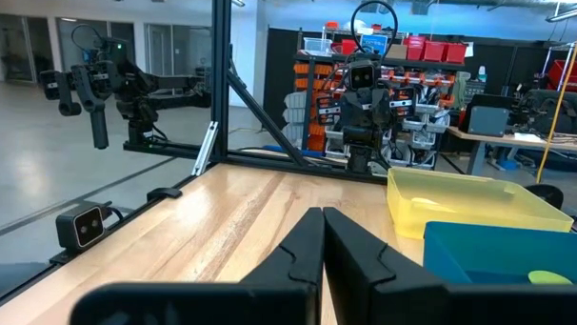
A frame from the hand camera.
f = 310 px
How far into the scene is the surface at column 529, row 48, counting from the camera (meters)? 3.77 m
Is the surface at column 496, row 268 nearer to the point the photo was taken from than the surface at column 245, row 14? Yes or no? yes
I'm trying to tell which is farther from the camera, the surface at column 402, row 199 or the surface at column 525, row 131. the surface at column 525, row 131
